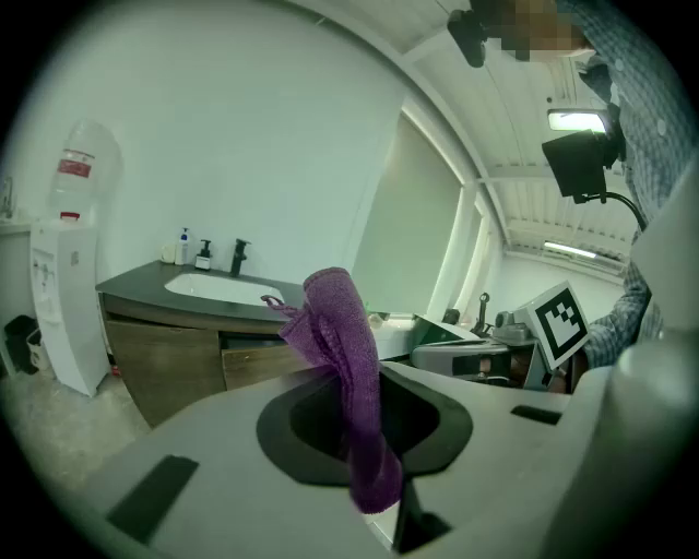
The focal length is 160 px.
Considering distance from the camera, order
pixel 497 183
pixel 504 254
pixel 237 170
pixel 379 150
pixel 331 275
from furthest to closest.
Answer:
pixel 504 254 → pixel 497 183 → pixel 379 150 → pixel 237 170 → pixel 331 275

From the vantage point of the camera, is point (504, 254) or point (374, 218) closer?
point (374, 218)

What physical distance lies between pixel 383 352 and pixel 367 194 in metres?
1.50

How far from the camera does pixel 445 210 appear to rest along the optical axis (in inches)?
74.86

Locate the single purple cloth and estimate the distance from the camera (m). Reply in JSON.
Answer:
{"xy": [347, 376], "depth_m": 0.085}

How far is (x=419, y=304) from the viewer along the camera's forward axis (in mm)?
2095

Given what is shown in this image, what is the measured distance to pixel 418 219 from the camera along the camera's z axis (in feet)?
5.44

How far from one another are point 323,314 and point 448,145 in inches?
93.70

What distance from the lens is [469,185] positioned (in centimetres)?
199.3

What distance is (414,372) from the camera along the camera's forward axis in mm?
84

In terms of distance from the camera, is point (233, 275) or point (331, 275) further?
point (233, 275)

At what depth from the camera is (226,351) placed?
40.1cm

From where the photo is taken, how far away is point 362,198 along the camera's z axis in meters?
1.09

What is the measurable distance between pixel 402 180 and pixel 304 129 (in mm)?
991

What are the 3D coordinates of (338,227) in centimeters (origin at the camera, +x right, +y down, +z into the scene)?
(-11.1, -34.2, 105.3)

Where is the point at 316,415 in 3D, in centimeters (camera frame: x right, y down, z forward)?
(-1.9, 6.8, 6.7)

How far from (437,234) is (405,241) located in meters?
0.62

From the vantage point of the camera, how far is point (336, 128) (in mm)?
851
